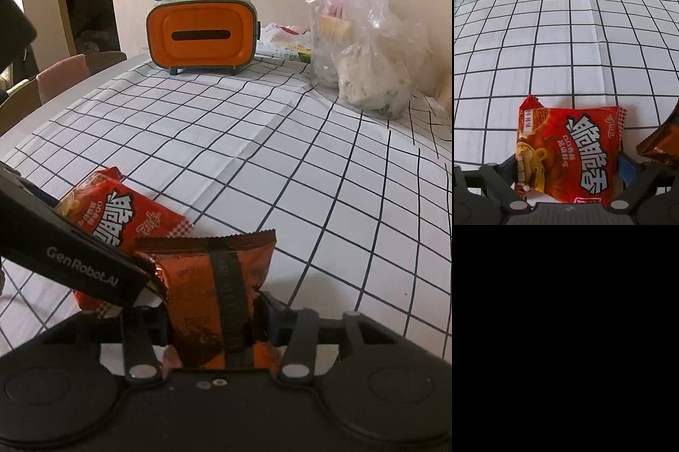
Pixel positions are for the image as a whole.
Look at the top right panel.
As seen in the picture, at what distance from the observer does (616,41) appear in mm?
212

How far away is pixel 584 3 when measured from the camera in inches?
9.67

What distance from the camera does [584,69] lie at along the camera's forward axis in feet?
0.639

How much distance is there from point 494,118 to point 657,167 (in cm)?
16.0

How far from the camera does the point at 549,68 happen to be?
0.196 metres

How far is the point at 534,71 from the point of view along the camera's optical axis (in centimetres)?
19.5

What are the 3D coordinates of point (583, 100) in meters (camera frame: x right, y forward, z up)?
(0.018, 0.181, 0.013)

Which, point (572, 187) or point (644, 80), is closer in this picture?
point (572, 187)

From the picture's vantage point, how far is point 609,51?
20.5 centimetres

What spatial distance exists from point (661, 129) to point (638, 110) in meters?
0.051

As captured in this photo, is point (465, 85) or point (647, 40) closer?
point (465, 85)

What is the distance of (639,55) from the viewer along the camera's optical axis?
20.4 centimetres

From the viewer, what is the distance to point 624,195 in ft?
0.216

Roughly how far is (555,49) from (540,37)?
1.26 inches

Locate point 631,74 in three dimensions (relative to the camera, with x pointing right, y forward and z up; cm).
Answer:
(7.7, 19.3, 4.5)

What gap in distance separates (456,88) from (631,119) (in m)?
0.216
